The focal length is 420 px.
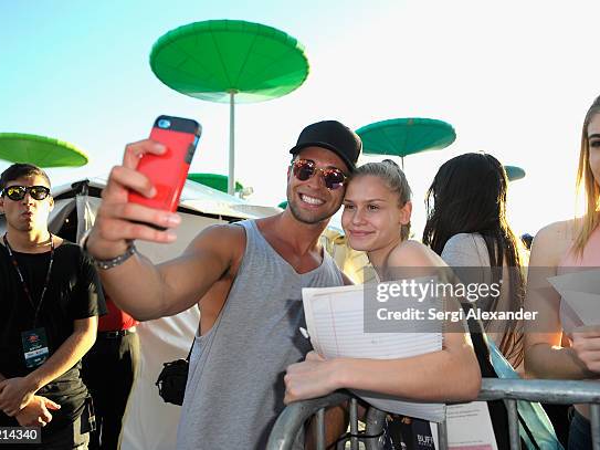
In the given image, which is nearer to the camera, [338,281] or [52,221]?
[338,281]

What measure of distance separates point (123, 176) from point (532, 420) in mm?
1480

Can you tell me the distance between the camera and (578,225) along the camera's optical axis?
1.81m

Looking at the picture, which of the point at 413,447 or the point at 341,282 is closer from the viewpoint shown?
the point at 413,447

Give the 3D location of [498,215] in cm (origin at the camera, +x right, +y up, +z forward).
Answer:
(111, 6, 236)

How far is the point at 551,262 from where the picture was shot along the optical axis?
70.8 inches

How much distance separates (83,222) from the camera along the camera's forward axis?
188 inches

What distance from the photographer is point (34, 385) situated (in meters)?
2.90

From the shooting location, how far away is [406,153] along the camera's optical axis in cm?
1477

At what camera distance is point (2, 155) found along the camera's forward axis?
13.6 meters

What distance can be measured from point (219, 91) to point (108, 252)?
1071 cm

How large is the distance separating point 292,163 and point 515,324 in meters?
1.50

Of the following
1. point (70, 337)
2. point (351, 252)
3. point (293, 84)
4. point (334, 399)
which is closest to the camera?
point (334, 399)

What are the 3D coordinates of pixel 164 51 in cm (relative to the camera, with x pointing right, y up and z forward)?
(-292, 374, 913)

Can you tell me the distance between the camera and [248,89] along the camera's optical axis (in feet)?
35.7

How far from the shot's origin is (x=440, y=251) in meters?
2.49

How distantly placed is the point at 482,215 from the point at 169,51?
8.61 metres

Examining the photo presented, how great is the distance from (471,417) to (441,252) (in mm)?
1183

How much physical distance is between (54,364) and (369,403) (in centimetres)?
262

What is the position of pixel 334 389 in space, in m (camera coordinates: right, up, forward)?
(0.09, -0.43, 1.10)

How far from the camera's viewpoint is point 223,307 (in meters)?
1.82

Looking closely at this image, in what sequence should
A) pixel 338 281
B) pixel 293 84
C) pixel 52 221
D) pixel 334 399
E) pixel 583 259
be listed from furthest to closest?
pixel 293 84, pixel 52 221, pixel 338 281, pixel 583 259, pixel 334 399

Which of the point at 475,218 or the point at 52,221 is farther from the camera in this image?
the point at 52,221
